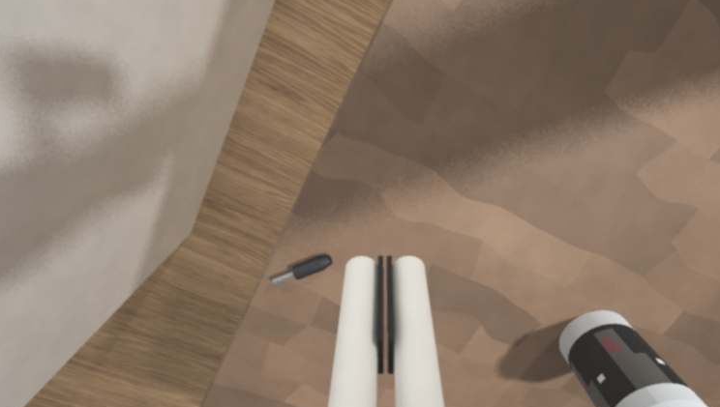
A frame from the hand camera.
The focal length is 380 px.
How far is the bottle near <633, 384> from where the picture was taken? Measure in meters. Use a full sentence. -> The bottle near <633, 384> has a depth from the camera of 0.219m.
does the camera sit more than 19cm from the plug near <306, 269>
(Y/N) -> Y
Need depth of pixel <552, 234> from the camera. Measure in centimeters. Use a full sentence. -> The camera is separated from pixel <552, 234> by 25.3cm.
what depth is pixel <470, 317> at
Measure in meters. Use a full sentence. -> Pixel <470, 317> appears at a camera distance of 0.281m.
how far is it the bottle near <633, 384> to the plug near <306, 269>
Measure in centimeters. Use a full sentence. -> The segment joining the bottle near <633, 384> and the plug near <306, 269> has a length of 21.7cm.
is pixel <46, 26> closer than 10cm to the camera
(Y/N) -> N
